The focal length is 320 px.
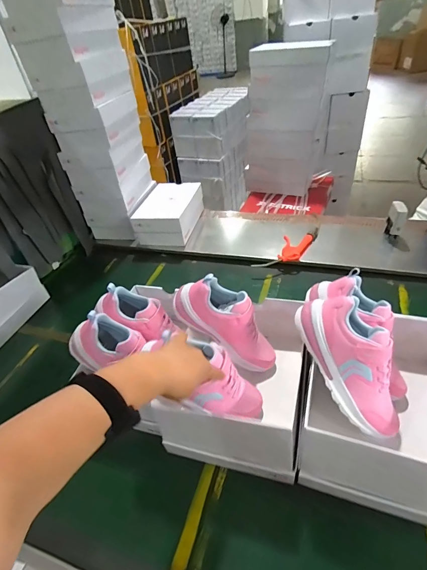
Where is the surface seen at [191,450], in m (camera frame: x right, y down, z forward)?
(-0.038, 0.287, 0.560)

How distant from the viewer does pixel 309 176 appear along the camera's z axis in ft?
4.925

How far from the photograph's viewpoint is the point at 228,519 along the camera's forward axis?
51.0cm

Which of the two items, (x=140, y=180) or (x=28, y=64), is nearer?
(x=28, y=64)

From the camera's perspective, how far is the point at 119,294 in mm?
654

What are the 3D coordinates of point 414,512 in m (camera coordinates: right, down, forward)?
(0.293, 0.331, 0.469)

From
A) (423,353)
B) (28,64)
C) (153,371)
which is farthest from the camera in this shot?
(28,64)

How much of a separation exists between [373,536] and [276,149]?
4.622ft

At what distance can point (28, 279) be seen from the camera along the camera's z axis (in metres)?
0.886

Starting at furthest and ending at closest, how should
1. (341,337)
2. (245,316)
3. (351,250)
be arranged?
1. (351,250)
2. (245,316)
3. (341,337)

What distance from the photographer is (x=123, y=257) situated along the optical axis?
3.603 ft

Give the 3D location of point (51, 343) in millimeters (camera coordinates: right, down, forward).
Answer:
(-427, 153, 848)

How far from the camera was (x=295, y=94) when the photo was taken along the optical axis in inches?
52.21

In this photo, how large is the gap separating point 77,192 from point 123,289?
55.8cm

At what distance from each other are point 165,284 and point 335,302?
1.896ft

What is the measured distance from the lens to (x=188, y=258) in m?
1.059

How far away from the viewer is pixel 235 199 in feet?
8.263

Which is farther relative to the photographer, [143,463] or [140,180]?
[140,180]

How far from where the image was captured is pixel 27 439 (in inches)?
10.25

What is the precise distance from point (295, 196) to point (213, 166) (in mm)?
929

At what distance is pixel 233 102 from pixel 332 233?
1586 mm

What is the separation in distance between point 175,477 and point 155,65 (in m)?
2.302
